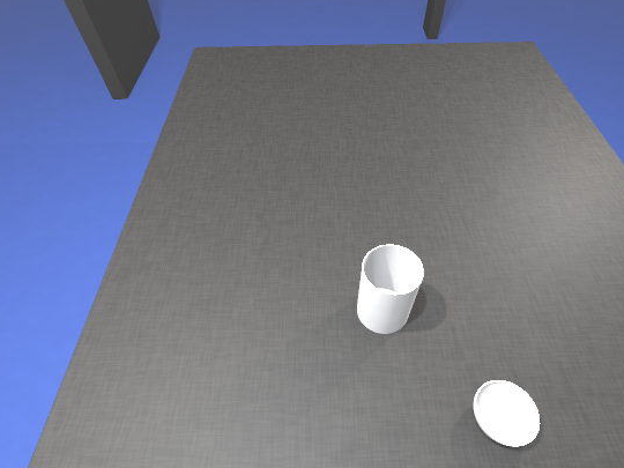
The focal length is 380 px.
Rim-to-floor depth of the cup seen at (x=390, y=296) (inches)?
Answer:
roughly 4.9 inches
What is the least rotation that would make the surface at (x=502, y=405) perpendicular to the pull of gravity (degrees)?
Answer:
roughly 0 degrees
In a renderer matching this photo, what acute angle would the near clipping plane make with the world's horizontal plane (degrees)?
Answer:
roughly 40 degrees
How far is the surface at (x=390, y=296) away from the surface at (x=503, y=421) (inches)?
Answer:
roughly 9.5 inches
